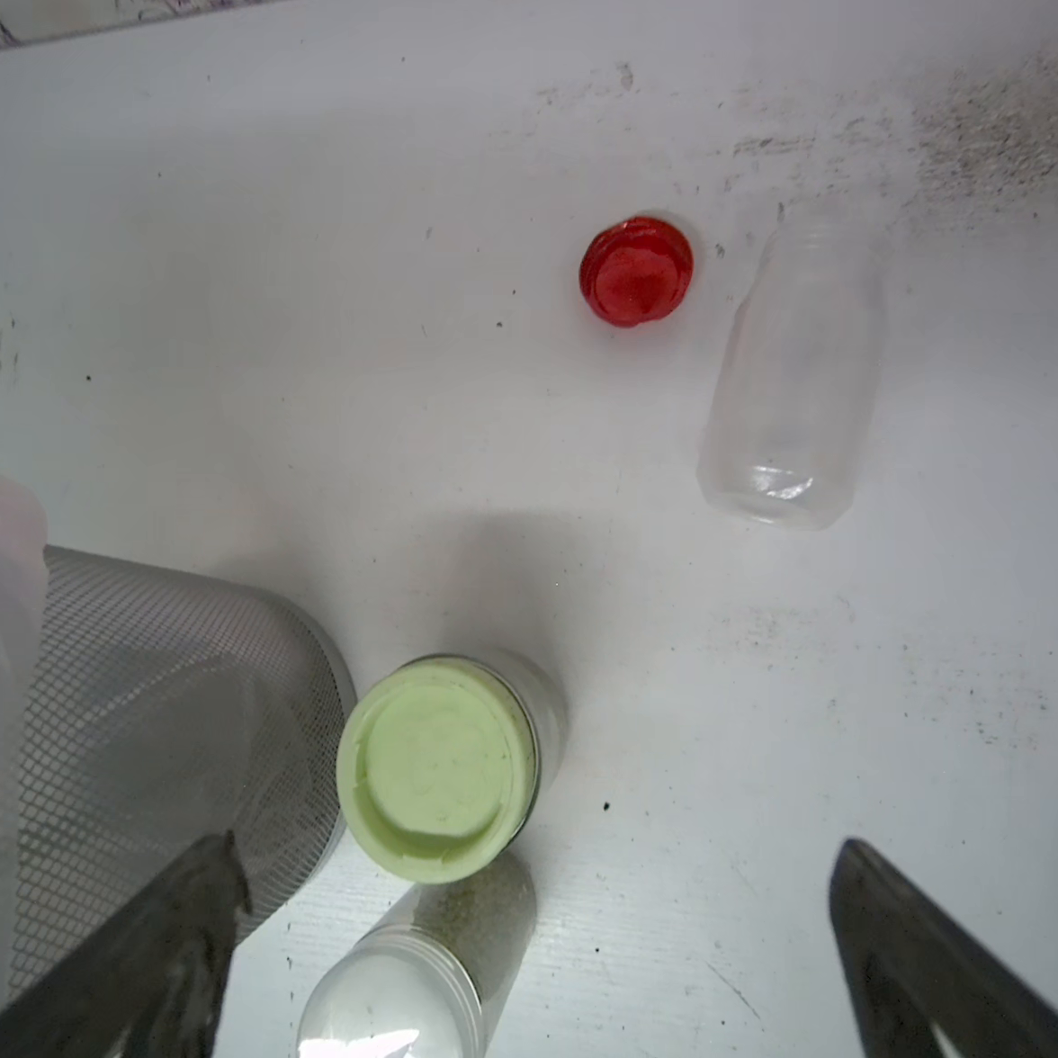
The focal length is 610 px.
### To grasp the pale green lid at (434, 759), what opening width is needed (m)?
Around 0.083 m.

